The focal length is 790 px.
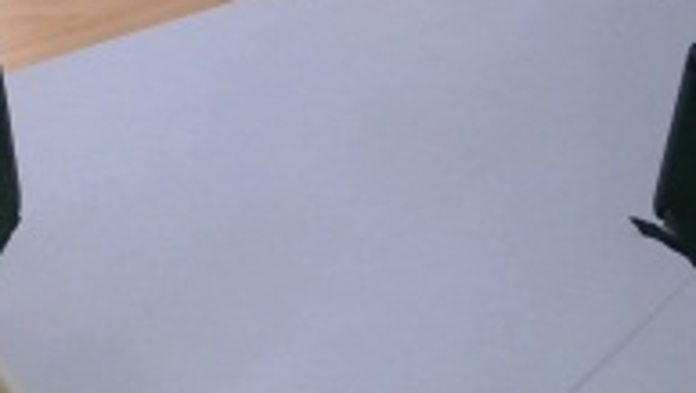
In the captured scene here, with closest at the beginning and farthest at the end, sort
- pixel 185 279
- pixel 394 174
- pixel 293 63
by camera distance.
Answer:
pixel 185 279, pixel 394 174, pixel 293 63

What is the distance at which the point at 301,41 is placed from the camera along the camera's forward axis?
48.2 centimetres

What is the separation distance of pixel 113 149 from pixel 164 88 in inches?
2.25

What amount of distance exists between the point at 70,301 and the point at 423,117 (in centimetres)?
22.9

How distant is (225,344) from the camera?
1.065ft

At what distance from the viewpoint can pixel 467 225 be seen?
1.335 ft

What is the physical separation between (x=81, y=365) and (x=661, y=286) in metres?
0.283

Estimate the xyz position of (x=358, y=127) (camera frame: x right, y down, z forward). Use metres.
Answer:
(0.005, -0.039, 0.438)

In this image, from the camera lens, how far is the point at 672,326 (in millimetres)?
391

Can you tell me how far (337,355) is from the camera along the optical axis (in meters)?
0.335

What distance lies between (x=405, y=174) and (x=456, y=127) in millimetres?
56

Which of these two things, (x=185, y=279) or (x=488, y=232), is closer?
(x=185, y=279)

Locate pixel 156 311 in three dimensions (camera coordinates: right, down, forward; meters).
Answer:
(-0.081, 0.048, 0.327)

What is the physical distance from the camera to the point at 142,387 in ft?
0.992

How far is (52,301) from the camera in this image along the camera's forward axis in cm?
31.8

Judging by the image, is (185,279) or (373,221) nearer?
(185,279)

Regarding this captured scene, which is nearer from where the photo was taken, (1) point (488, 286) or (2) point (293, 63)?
(1) point (488, 286)

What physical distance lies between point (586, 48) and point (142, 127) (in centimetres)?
31.7

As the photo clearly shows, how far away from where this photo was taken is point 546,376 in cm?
35.4

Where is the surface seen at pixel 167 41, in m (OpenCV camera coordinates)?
(-0.107, -0.092, 0.453)

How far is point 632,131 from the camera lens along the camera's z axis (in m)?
0.495

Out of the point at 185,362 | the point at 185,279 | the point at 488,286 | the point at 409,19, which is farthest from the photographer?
the point at 409,19

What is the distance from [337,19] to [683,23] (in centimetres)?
27.8
